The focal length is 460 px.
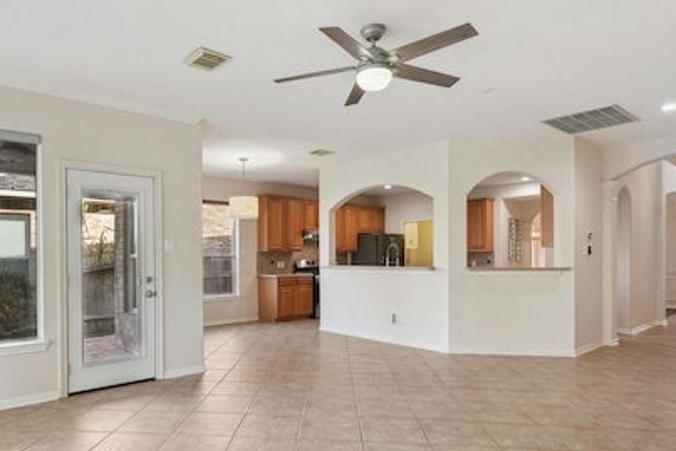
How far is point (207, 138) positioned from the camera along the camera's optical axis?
18.1ft

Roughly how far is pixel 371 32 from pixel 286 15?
0.53 meters

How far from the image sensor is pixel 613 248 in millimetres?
6719

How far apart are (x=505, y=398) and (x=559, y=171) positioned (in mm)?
3156

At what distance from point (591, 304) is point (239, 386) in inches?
185

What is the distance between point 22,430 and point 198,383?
1.56 metres

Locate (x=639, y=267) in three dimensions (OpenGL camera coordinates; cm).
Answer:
(504, -76, -847)

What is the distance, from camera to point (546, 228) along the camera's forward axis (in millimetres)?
6935

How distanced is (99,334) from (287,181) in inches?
212

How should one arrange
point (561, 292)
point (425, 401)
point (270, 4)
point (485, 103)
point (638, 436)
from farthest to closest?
1. point (561, 292)
2. point (485, 103)
3. point (425, 401)
4. point (638, 436)
5. point (270, 4)

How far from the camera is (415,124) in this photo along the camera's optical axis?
5.33 meters

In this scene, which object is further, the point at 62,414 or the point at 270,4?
the point at 62,414

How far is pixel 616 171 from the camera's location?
262 inches

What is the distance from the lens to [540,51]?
3.53 metres

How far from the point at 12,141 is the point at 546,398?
4.95m

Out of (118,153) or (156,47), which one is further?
(118,153)

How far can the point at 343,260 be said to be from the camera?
9.36 metres

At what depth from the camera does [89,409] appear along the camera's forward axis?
337cm

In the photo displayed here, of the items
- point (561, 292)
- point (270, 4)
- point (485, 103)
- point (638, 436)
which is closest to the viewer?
point (270, 4)

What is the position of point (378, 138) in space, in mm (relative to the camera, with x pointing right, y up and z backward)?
(447, 1047, -5874)

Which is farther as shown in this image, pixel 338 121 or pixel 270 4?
pixel 338 121

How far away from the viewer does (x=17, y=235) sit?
353 cm

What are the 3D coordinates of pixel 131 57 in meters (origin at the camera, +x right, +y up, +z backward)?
(-1.52, 1.21, -3.30)
